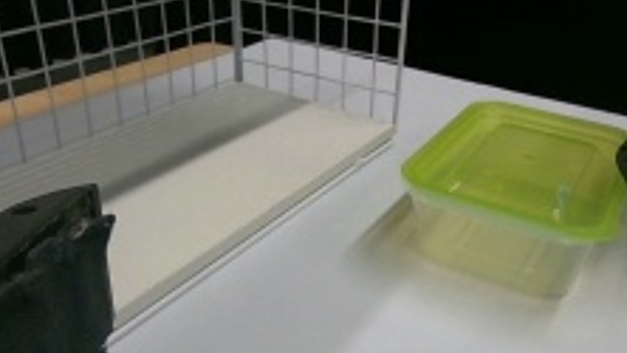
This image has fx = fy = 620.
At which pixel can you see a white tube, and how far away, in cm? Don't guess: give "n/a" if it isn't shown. n/a
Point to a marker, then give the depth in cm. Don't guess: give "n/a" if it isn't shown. n/a
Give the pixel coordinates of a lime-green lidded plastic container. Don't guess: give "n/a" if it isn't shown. (x=515, y=156)
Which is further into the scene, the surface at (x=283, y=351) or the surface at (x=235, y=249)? The surface at (x=235, y=249)
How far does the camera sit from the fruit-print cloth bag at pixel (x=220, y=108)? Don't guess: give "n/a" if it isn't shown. n/a
